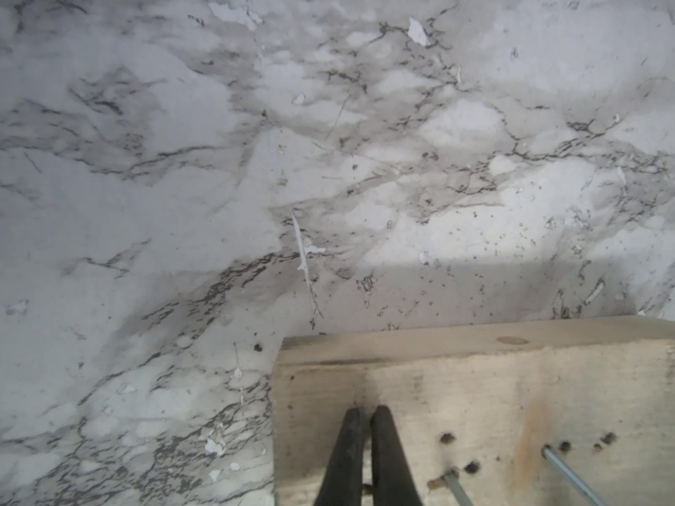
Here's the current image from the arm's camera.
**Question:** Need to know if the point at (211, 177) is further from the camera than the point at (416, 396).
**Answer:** Yes.

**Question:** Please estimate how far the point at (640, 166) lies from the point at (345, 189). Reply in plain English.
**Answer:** Approximately 13.8 cm.

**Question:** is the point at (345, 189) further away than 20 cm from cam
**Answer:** No.

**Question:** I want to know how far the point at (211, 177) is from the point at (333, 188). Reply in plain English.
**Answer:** Roughly 4.4 cm.

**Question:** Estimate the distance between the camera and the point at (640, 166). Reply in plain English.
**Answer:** Estimated at 12.1 cm.

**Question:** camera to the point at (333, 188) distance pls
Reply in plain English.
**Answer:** It's roughly 11.1 cm from the lens.

